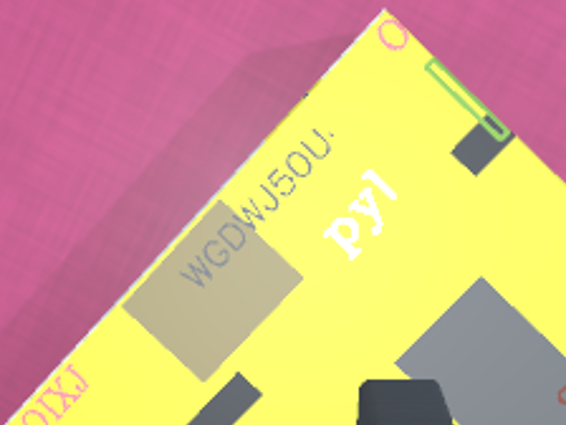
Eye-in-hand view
the surface at (420, 82) z distance from camera:
20 cm
the box located at (238, 406) z distance from camera:
20 cm
estimated depth of the surface at (84, 72):
22 cm
the surface at (317, 307) depth estimate:
20 cm
